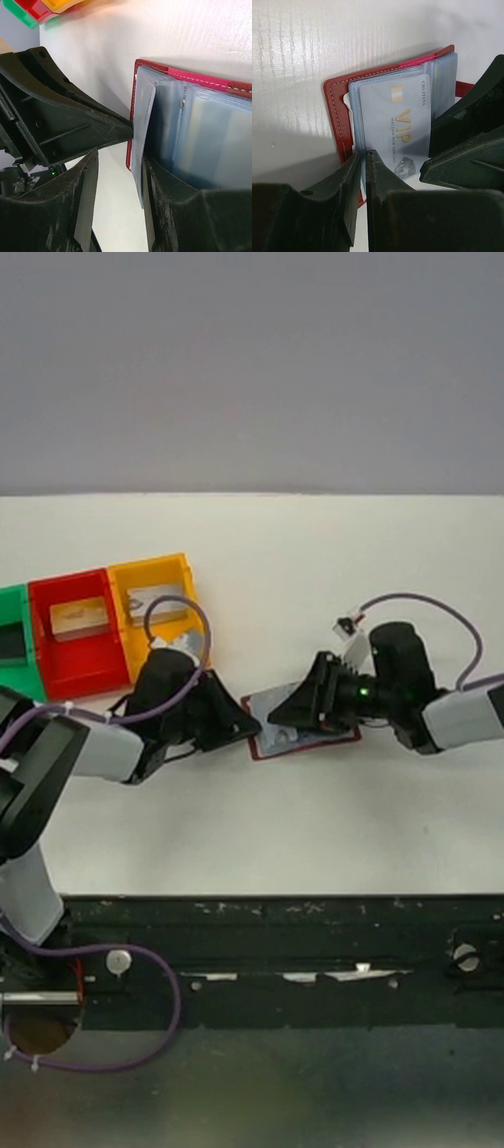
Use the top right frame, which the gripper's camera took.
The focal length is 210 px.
<question>What is the distance between the camera and the card holder located at x=333, y=104? No need to be exact. Write numbers in words.</question>
<answer>Thirteen centimetres</answer>
<question>Give me the depth of pixel x=416, y=96. No need to be exact. Write numbers in words.</question>
<answer>Fifteen centimetres</answer>
<question>Does the pale silver card located at x=398, y=121 lie farther from the camera than pixel x=335, y=179? Answer yes or no.</question>
<answer>Yes</answer>
<question>Find which of pixel x=391, y=25 and pixel x=347, y=52 lies farther from the camera.</question>
<answer>Pixel x=391, y=25</answer>
